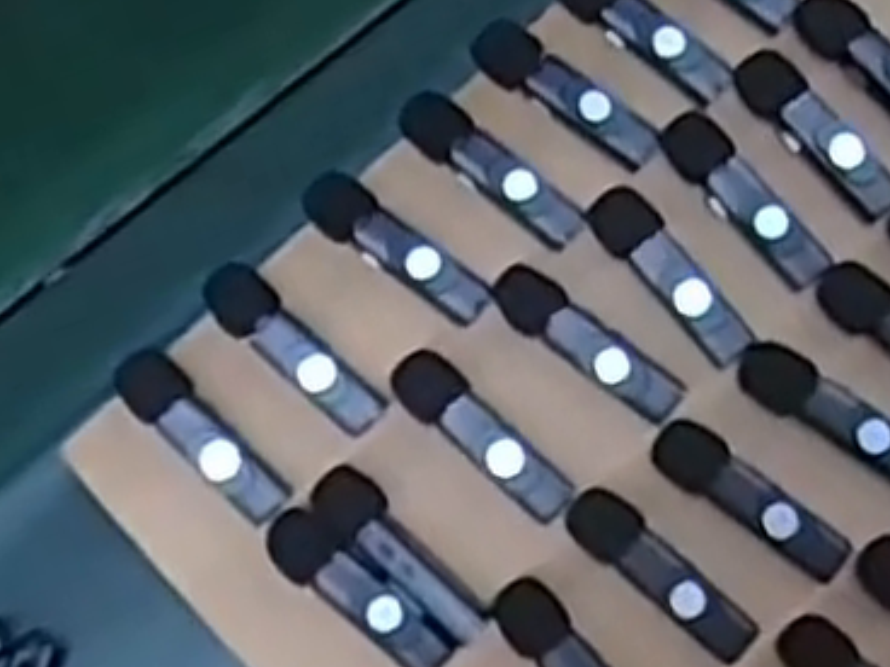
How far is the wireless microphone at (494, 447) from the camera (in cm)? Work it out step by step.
Opposite edges: (402, 360), (560, 516)
Real span across the view ≈ 6.7 cm
Span in the image = sqrt((560 - 402)^2 + (516 - 360)^2) = 222 px
Focal length ≈ 1710 px
Distance = focal length * real span / span in the image = 1710 * 6.7 / 222 = 51.6 cm
